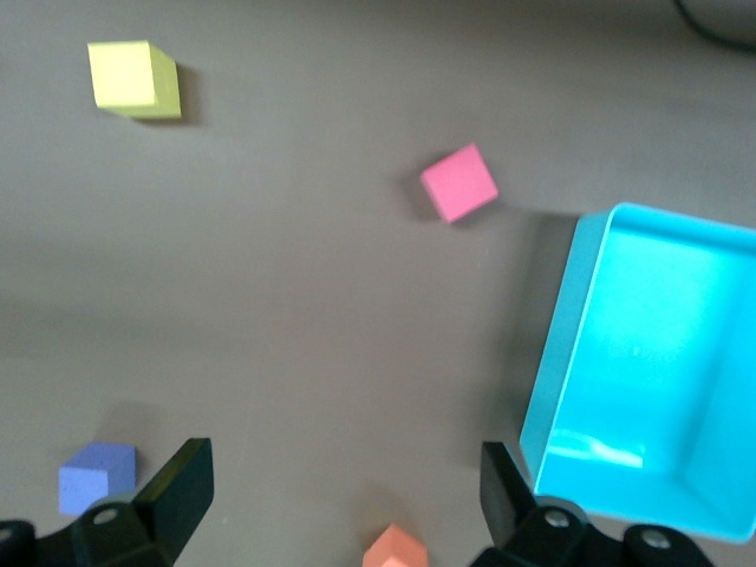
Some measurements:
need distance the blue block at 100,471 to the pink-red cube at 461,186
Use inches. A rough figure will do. 21 inches
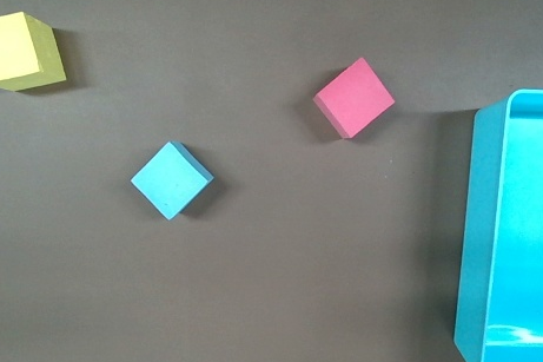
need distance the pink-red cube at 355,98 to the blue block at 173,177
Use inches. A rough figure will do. 8 inches
